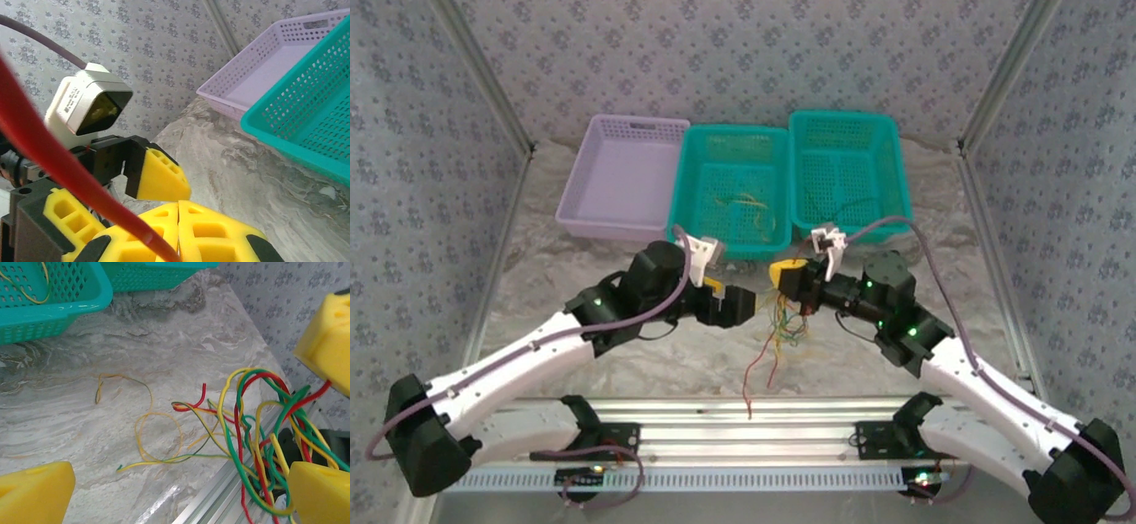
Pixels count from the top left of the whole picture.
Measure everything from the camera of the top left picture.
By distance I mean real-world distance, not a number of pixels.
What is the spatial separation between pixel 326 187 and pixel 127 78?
61.3 centimetres

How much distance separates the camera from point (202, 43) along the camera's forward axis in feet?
2.631

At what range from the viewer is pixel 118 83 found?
160 mm

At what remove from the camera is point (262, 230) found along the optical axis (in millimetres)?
325

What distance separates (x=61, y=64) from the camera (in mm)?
616

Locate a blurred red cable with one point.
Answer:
(32, 136)

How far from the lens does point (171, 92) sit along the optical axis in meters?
0.797

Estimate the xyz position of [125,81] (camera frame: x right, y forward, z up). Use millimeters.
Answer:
(-167, 711, 168)

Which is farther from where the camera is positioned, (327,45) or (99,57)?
(99,57)

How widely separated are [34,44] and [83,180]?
0.700 meters

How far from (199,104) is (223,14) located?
35.9cm

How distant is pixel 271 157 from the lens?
1.346 ft

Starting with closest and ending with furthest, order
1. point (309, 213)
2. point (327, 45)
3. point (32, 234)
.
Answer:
point (32, 234)
point (309, 213)
point (327, 45)

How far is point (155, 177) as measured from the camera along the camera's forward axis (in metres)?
0.215

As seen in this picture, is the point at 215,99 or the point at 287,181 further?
the point at 215,99

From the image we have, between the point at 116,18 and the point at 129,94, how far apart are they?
1.963ft

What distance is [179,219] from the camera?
7.4 cm

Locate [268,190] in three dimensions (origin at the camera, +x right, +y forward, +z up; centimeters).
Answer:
(15.9, 36.6, -10.2)
